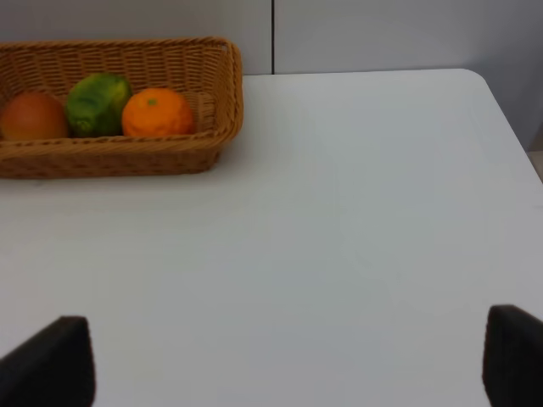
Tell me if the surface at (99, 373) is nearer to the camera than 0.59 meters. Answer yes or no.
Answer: yes
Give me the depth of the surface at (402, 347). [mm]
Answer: Roughly 397 millimeters.
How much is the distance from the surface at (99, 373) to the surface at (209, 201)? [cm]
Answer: ~19.4 centimeters
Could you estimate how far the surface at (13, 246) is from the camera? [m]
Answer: Roughly 0.480 meters from the viewpoint.
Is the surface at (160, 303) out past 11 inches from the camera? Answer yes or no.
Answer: yes
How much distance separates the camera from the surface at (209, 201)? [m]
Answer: The camera is 0.515 meters from the surface at (209, 201).
